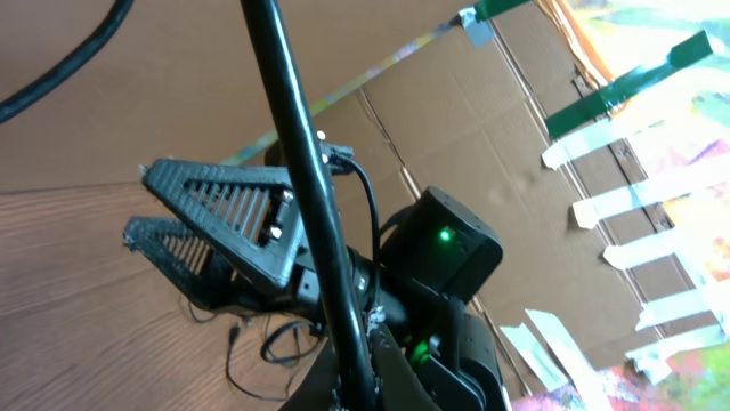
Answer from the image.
The z-distance from the camera to point column 210, row 75 is 52 cm.
Point column 475, row 244 and point column 210, row 75 sit about 45 cm from each other.
The distance between the lens and point column 413, row 220 is 26 cm.
